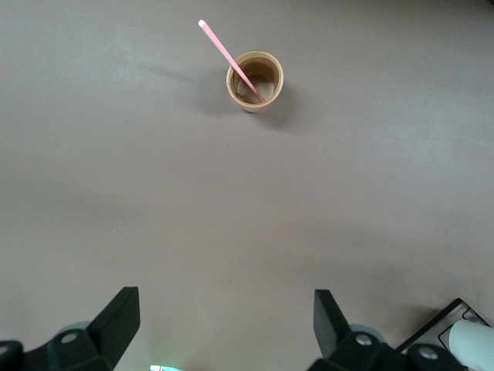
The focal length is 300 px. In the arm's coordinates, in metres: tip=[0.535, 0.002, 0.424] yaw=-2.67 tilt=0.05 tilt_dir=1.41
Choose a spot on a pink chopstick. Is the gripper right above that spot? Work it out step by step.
Pink chopstick: at (225, 52)
Where the gripper would land: (247, 184)
Offset right in the image ≈ -0.022 m
Offset up in the image ≈ 0.199 m
Image right, in the arm's axes = (cos(yaw), sin(yaw)) = (cos(-2.67), sin(-2.67)) = (-0.891, -0.454)
Image up, in the arm's axes = (-sin(yaw), cos(yaw)) = (0.454, -0.891)
Move = offset right × image right + offset up × image up = -0.022 × (-0.891, -0.454) + 0.199 × (0.454, -0.891) = (0.110, -0.167) m
New position = tip + move = (0.535, 0.002) + (0.110, -0.167) = (0.645, -0.165) m
Length of the move = √(0.110² + (-0.167)²) = 0.200 m
Lined up (within 0.02 m)? 0.200 ≥ 0.02, so no
